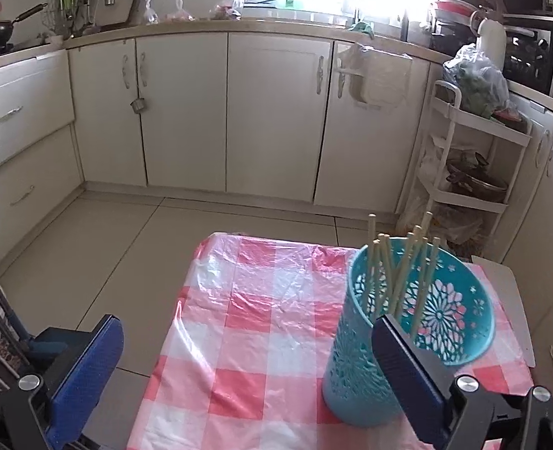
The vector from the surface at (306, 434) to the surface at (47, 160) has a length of 52.4 in.
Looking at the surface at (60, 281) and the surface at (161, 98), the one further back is the surface at (161, 98).
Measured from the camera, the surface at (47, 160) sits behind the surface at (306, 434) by 29.9 in.
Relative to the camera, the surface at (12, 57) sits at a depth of 25.5 in.
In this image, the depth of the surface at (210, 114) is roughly 43.6 in.
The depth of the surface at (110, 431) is 21.1 in.
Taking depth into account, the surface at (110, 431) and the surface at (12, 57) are 47.5 in apart.
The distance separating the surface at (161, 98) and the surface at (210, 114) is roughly 8.2 in.
